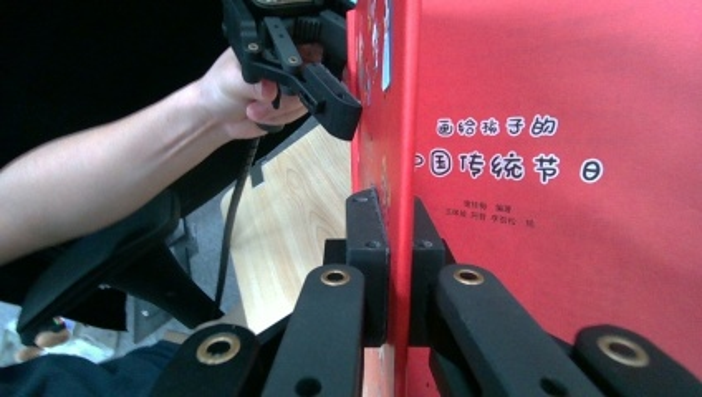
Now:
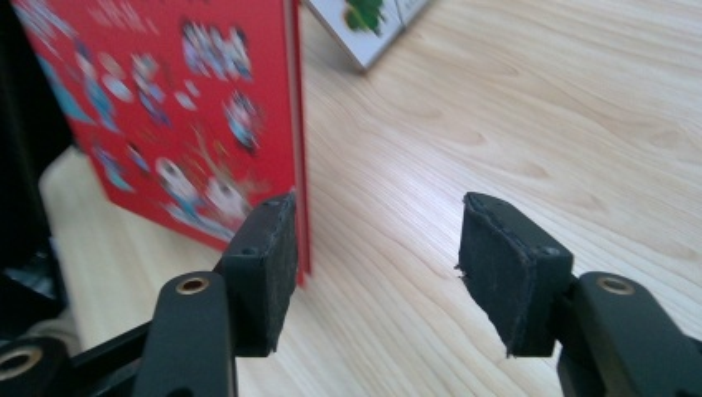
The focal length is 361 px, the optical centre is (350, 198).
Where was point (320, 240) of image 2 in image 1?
hidden
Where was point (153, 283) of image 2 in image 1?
hidden
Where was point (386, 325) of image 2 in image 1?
out of view
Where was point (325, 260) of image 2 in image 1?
hidden
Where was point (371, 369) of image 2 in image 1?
out of view
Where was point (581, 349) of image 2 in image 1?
on the gripper
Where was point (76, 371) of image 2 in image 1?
on the gripper
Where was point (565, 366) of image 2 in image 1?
on the gripper
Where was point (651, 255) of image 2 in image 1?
out of view
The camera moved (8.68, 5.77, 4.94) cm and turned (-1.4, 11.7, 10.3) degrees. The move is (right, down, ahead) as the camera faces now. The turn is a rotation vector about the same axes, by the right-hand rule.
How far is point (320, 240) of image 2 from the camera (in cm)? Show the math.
In image 1: hidden, so can't triangulate
Depth ≈ 27.5 cm
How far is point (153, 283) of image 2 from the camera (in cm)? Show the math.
In image 1: hidden, so can't triangulate
Depth ≈ 31.9 cm
